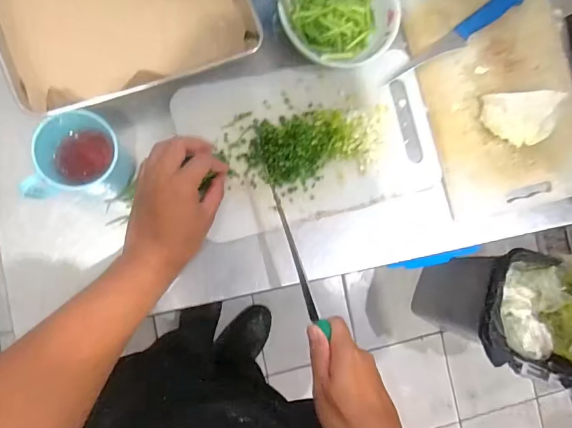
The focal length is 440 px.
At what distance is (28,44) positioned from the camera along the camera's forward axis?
520 mm

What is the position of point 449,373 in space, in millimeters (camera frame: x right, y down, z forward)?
(547, 535, 1487)

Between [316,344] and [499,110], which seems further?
[499,110]

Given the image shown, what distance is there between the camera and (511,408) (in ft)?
4.860

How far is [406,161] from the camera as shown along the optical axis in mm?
586

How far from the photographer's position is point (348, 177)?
573 millimetres

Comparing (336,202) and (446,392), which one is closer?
(336,202)

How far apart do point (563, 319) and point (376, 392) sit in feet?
2.989

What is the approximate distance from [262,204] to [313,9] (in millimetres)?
251

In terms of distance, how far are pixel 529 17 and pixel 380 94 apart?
253mm

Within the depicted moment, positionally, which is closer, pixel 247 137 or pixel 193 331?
pixel 247 137

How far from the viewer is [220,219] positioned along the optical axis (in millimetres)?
548

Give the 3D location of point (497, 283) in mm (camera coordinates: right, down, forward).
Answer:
(511, 169, 1073)

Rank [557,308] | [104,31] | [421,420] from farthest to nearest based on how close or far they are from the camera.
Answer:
[421,420] → [557,308] → [104,31]

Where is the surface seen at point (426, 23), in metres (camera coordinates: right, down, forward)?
(0.191, -0.259, 0.602)

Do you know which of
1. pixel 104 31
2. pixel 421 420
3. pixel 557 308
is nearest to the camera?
pixel 104 31

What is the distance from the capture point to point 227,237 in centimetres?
54.8

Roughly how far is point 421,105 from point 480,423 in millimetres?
1315

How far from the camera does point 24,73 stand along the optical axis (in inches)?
20.22

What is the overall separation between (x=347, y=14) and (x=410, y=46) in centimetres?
10.3

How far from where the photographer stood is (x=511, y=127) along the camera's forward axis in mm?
590

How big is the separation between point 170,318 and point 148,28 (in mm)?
983

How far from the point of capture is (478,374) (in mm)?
1462
